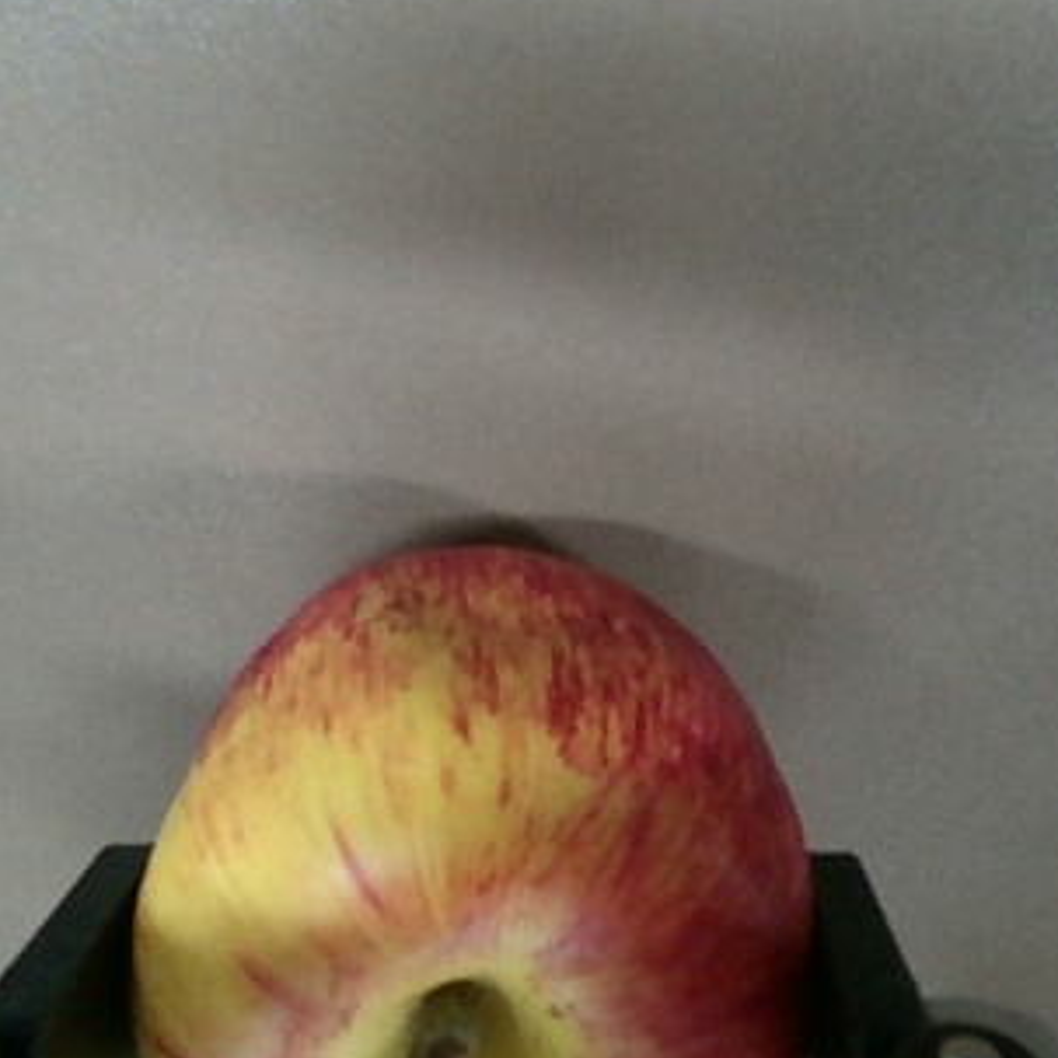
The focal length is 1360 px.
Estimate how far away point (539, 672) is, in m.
0.14
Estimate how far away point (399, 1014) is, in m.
0.13
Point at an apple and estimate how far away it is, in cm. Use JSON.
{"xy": [476, 913], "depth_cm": 12.4}
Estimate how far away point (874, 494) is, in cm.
17.7
